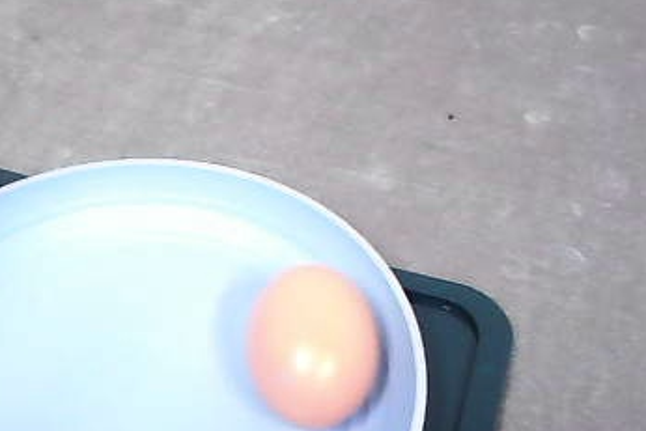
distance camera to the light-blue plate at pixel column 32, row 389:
11.7 in
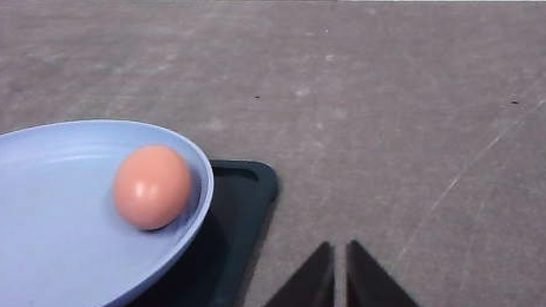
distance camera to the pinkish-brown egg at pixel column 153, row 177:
11.7 in
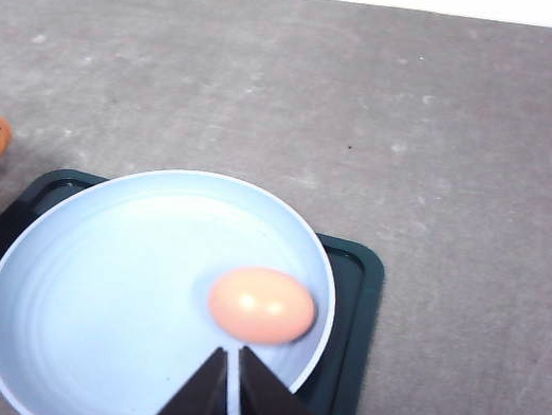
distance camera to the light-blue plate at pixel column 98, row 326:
11.2 in
